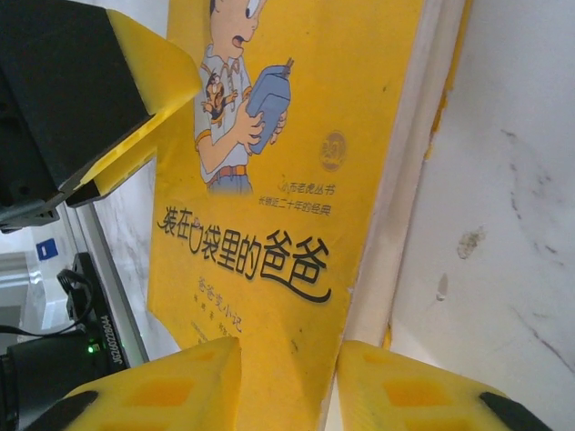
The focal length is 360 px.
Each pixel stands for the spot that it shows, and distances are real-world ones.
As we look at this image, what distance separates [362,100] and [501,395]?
2.64 inches

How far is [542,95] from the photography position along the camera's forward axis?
0.251ft

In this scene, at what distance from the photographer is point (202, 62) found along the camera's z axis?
0.142m

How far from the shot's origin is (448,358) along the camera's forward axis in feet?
0.307

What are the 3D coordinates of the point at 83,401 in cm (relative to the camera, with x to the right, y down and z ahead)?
(-3.5, 3.2, 6.1)

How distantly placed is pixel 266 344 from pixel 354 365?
1.57 inches

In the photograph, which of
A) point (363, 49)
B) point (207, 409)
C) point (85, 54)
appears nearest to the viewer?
point (207, 409)

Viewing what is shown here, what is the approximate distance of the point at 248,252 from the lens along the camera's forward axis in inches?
4.71

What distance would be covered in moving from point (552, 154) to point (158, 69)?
4.57 inches

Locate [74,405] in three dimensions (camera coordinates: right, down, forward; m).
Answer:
(-0.036, 0.032, 0.060)

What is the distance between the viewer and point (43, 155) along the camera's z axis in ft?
0.356

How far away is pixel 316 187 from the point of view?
96mm

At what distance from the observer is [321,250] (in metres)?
0.094

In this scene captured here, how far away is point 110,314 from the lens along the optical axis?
29.5cm

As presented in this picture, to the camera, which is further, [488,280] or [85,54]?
[85,54]

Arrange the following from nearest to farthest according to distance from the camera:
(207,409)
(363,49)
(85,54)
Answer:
(207,409), (363,49), (85,54)

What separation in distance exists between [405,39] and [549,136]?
0.123 ft

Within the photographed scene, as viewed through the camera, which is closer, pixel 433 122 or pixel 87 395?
pixel 87 395

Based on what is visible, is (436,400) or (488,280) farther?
(488,280)

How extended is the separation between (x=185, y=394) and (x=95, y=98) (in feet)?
0.310

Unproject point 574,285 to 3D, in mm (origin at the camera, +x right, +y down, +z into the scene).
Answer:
(60, 15, 74)

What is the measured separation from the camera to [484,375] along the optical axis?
87 millimetres

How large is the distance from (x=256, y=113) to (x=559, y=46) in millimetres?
79
